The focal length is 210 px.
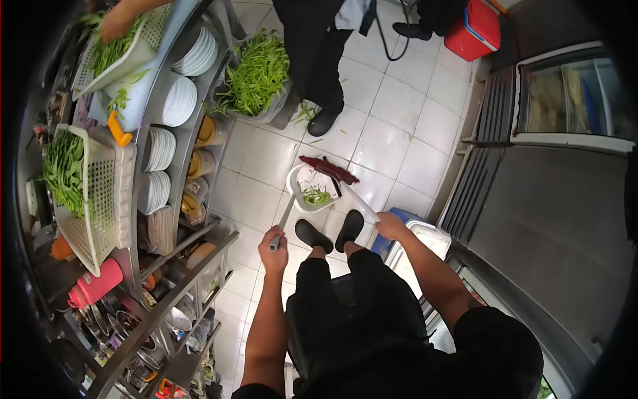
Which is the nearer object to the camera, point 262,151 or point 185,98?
point 185,98

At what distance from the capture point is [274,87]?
2.055 ft

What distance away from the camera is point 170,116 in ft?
1.712

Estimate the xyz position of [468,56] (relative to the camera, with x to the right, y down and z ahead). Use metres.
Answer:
(1.029, -1.035, 0.973)

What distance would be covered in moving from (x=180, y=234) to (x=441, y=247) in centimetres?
139.0

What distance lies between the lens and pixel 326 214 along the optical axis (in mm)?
1246

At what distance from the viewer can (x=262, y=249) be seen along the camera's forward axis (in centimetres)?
49.9

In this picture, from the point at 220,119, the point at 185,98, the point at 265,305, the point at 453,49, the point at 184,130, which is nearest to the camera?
the point at 265,305

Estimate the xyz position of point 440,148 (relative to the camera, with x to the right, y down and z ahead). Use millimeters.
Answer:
(747, -322, 1199)

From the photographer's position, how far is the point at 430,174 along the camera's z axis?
122.9cm

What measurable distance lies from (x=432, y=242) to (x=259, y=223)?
103.7cm

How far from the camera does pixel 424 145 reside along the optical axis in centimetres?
119.8

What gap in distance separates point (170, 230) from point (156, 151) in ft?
1.174

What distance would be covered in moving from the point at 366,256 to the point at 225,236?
3.166ft

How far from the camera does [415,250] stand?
1.580ft

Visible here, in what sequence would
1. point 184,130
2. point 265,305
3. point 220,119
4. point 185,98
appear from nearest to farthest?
point 265,305
point 185,98
point 184,130
point 220,119

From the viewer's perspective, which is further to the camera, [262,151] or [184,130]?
[262,151]

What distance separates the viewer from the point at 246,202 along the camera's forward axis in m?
1.278

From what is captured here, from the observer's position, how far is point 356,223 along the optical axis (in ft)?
4.157

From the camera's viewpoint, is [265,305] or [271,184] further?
[271,184]

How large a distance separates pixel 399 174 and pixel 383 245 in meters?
0.446

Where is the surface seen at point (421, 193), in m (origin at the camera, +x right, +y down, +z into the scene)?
(0.601, -0.026, 1.239)

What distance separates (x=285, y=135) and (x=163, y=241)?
0.882 meters
